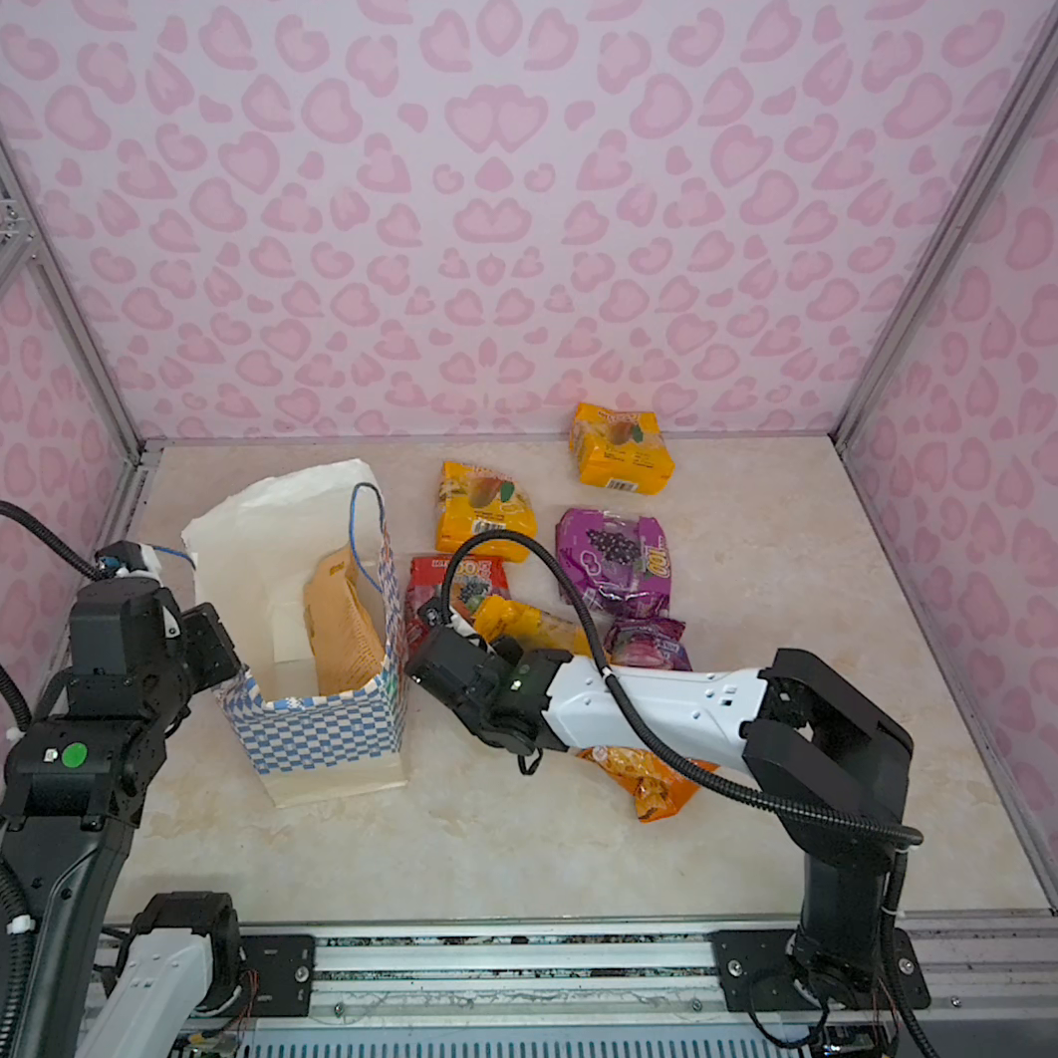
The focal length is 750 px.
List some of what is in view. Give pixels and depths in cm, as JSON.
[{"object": "yellow snack bag", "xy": [612, 447], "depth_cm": 110.9}, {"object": "aluminium base rail", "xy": [672, 990], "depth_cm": 74.5}]
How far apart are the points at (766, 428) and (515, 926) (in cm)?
87.8
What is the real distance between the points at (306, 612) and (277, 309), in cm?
43.7
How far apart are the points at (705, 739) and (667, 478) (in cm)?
66.3
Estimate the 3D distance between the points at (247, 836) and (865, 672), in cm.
79.2
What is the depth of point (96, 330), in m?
1.089
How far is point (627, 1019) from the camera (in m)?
0.728
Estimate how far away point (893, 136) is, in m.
0.904
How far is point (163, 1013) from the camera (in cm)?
56.3
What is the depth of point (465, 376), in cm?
117.0
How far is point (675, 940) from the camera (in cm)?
77.9
